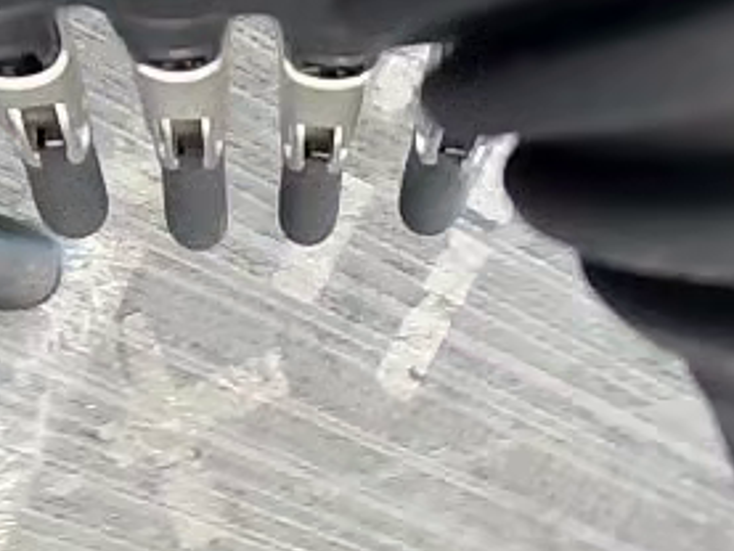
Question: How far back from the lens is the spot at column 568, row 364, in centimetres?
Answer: It's about 75.3 centimetres away.

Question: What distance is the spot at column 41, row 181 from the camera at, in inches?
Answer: Roughly 5.6 inches.

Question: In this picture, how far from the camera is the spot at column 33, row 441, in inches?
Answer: Depth: 24.8 inches.

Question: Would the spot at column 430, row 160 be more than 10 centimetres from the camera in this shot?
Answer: Yes

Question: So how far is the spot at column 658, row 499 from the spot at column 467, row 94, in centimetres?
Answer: Around 82.4 centimetres, point to point.

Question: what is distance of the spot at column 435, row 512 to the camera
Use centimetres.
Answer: 74.3 centimetres or so.

